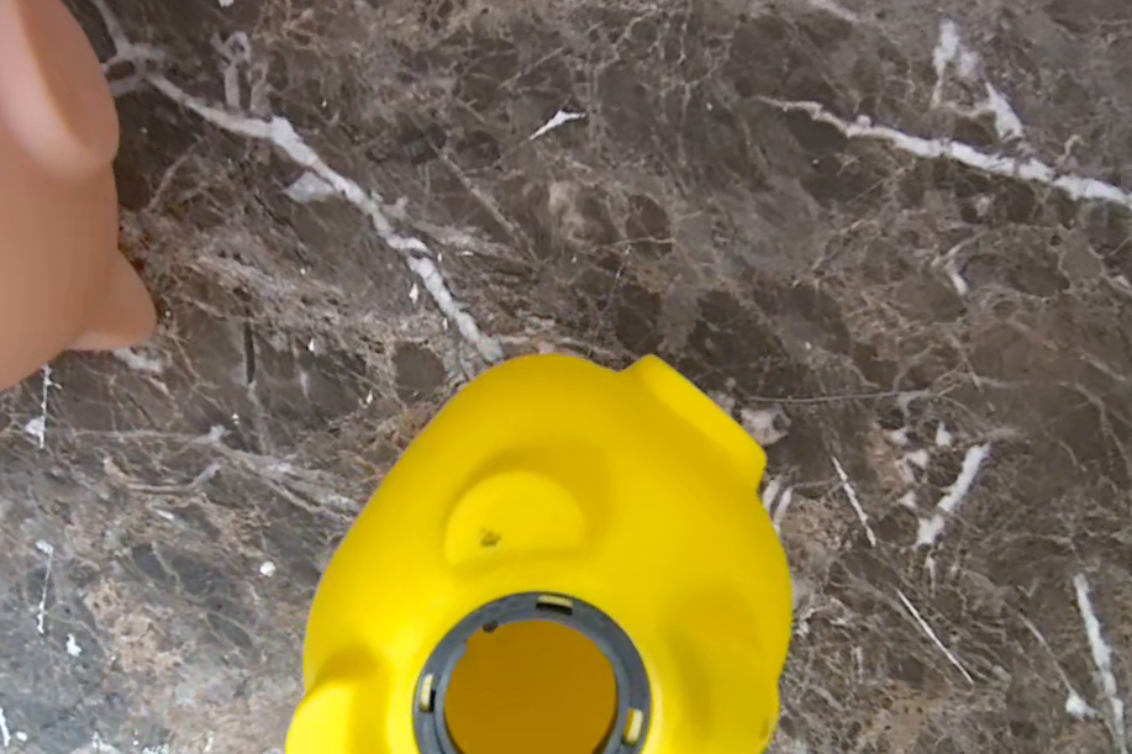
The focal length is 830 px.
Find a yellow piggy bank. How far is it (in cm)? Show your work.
Position in the image: (546, 643)
Opposite edges: (312, 605), (791, 605)
Size in the image = 791 - 312 = 479 px
Real size ≈ 10.0 cm
Distance = focal length * real size / size in the image = 830 * 10.0 / 479 = 17.3 cm
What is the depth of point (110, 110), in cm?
17.9
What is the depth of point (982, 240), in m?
0.28
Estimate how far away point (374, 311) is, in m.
0.25
